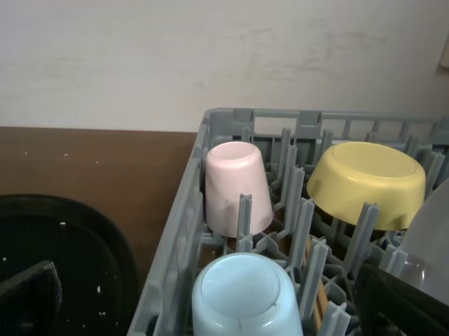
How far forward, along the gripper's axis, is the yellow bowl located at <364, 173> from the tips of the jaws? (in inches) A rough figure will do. 8 inches
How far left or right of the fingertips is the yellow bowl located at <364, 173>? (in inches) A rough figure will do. right 6 inches
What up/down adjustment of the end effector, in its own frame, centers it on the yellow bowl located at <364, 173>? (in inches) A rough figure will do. down 2 inches
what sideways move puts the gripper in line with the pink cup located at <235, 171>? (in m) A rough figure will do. right 0.03 metres
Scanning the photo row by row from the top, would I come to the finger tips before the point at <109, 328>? yes
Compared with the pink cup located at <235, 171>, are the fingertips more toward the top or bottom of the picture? bottom
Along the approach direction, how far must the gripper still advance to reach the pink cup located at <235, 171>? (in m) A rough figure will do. 0.20 metres
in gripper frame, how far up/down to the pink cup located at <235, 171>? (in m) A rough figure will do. down 0.06 metres
